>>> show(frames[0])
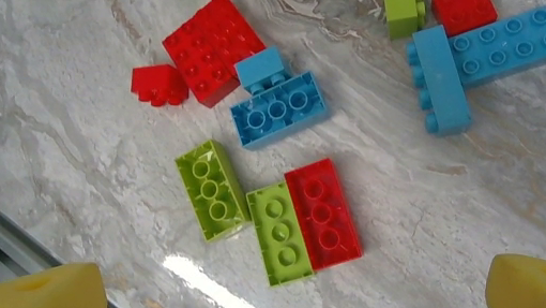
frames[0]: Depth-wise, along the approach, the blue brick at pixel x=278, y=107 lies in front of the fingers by 20.0 centimetres.
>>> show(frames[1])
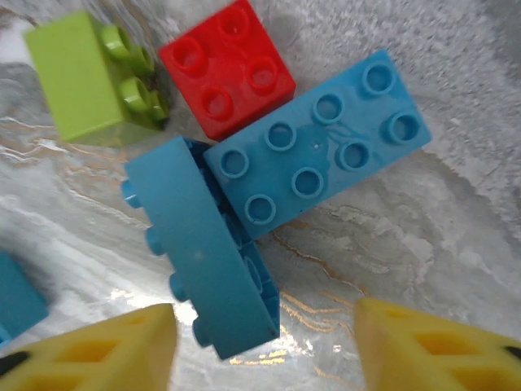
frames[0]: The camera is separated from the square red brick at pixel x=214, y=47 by 31.4 centimetres.
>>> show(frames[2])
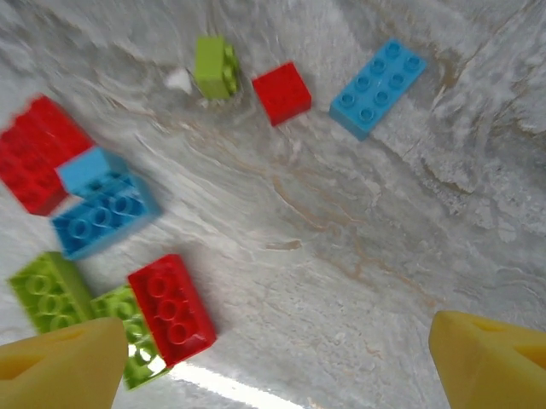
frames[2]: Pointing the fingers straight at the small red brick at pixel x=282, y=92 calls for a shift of 0.5 centimetres right and 4.5 centimetres up.
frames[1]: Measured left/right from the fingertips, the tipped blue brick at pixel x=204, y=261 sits 1.7 centimetres left.
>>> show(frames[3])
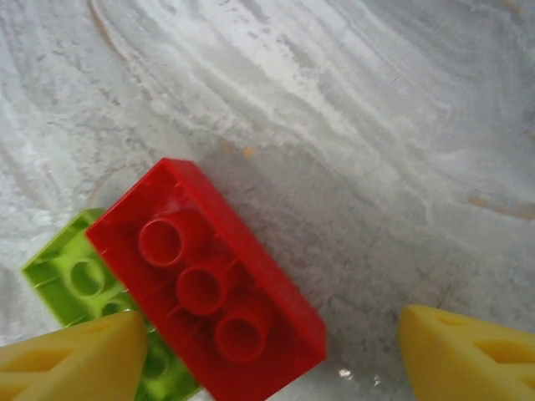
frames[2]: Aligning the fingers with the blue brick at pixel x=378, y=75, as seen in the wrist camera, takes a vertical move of 5.6 centimetres up.
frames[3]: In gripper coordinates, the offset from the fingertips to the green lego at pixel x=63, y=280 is 6.9 centimetres left, 0.2 centimetres up and 1.7 centimetres forward.
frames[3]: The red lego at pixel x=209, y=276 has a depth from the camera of 8.9 centimetres.
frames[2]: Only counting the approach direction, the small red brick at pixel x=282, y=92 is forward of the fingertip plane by 16.9 centimetres.
